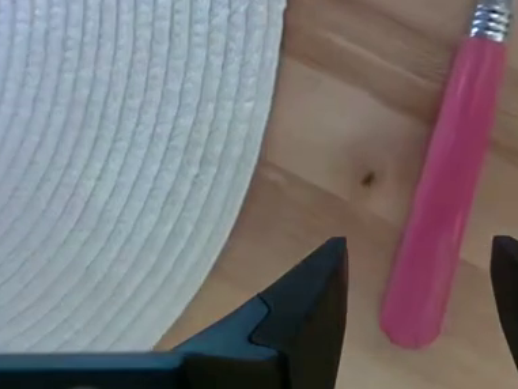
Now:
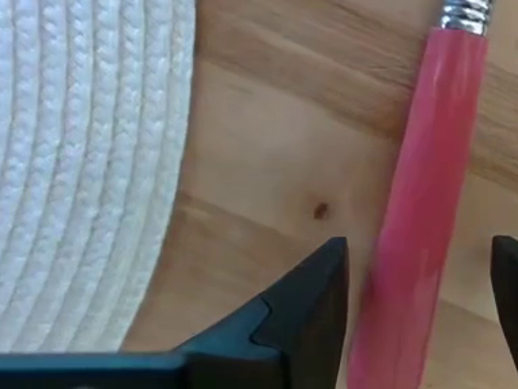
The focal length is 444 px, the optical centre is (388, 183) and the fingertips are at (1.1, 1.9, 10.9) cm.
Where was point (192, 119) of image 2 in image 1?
[275, 100]
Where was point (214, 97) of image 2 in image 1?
[293, 85]
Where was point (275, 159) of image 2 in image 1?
[336, 137]
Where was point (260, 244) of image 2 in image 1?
[319, 203]
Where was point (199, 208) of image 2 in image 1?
[275, 172]
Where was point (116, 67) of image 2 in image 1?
[221, 60]
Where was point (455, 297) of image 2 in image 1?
[475, 259]
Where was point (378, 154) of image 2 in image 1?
[417, 136]
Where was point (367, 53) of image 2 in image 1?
[413, 56]
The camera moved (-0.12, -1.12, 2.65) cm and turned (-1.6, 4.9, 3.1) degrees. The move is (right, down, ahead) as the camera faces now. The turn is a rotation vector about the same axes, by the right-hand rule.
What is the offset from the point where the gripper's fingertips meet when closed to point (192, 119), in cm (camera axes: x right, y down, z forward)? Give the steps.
Same point in image 1: (275, 100)
Lens distortion: small
Without the rotation = (275, 100) rotated by (1.6, -4.9, -3.1) degrees = (228, 92)
Disparity in x = 228 - 192 = 36 px
Pixels from centre = 228 - 388 = -160 px
Depth = (focal length * move right - pixels from centre * move ahead) / disparity = (444 * (-0.12) - (-160) * 2.65) / 36 = (-53.28 - (-424)) / 36 = 370.72 / 36 = 10.3 cm
Right of the camera = (x - centre x) * depth / focal length = (192 - 388) * 10.3 / 444 = -4.5 cm
Down from the camera = (y - centre y) * depth / focal length = (119 - 183) * 10.3 / 444 = -1.5 cm
Offset = (right, down, depth) - fingertips = (-4.5, -1.5, 10.3) - (1.1, 1.9, 10.9) = (-5.6, -3.4, -0.6) cm
Between the fingers? no
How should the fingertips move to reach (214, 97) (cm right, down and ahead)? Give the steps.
Same point in image 1: (293, 85)
Lens distortion: small
Without the rotation = (293, 85) rotated by (1.6, -4.9, -3.1) degrees = (246, 76)
Disparity in x = 246 - 214 = 32 px
Pixels from centre = 246 - 388 = -142 px
Depth = (focal length * move right - pixels from centre * move ahead) / disparity = (444 * (-0.12) - (-142) * 2.65) / 32 = (-53.28 - (-376.3)) / 32 = 323.02 / 32 = 10.1 cm
Right of the camera = (x - centre x) * depth / focal length = (214 - 388) * 10.1 / 444 = -4.0 cm
Down from the camera = (y - centre y) * depth / focal length = (97 - 183) * 10.1 / 444 = -2.0 cm
Offset = (right, down, depth) - fingertips = (-4.0, -2.0, 10.1) - (1.1, 1.9, 10.9) = (-5.1, -3.9, -0.8) cm
Between the fingers? no
